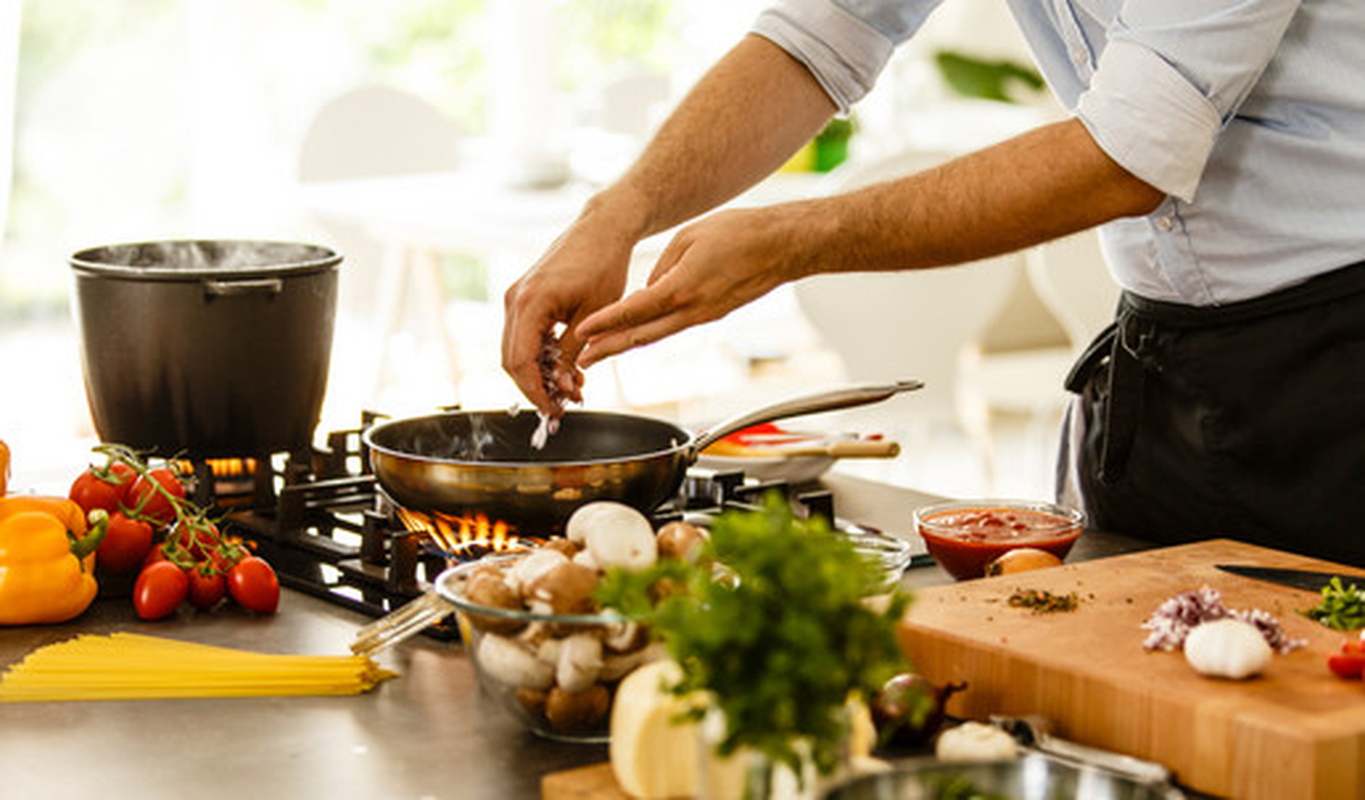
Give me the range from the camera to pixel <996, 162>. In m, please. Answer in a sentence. Its depth is about 2.52 m.
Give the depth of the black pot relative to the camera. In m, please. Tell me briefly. Looks like 2.73 m.
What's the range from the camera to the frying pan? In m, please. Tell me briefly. Maybe 2.38 m.
